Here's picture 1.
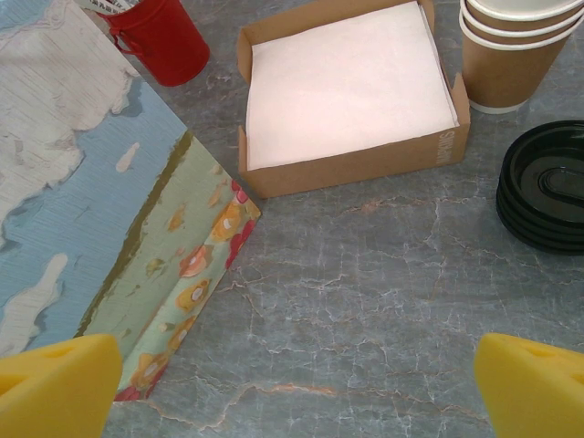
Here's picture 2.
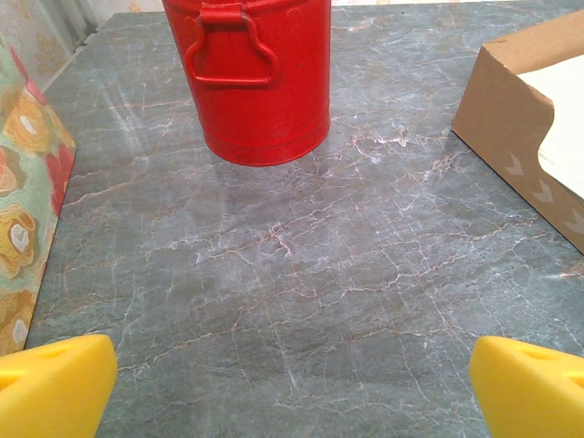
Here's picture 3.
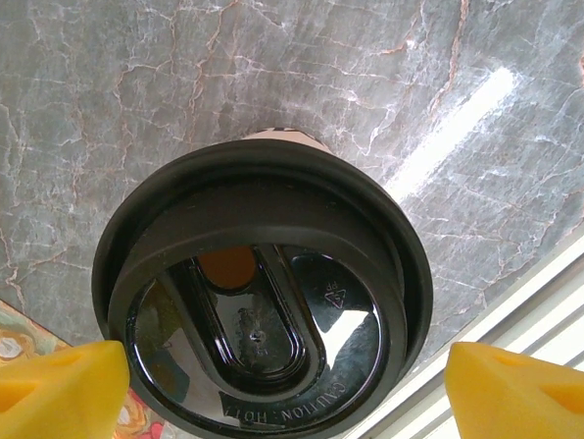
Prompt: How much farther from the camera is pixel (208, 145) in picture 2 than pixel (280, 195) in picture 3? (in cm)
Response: 16.3 centimeters

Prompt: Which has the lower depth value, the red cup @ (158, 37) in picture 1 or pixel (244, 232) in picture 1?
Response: Pixel (244, 232) in picture 1

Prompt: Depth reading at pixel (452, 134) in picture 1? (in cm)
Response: ~29.7 centimeters

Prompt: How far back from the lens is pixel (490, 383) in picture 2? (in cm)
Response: ~8.6 centimeters

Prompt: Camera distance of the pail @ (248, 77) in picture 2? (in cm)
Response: ~18.2 centimeters

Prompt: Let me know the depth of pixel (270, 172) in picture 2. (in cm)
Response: ~22.9 centimeters

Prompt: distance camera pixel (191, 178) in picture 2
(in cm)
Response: ~23.2 centimeters

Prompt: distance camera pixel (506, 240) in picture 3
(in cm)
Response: ~22.0 centimeters

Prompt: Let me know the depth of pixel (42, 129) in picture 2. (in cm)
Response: ~21.8 centimeters

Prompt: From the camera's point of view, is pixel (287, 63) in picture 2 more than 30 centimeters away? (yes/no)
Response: No

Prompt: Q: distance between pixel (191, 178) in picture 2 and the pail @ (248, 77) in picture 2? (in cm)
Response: ~7.9 centimeters

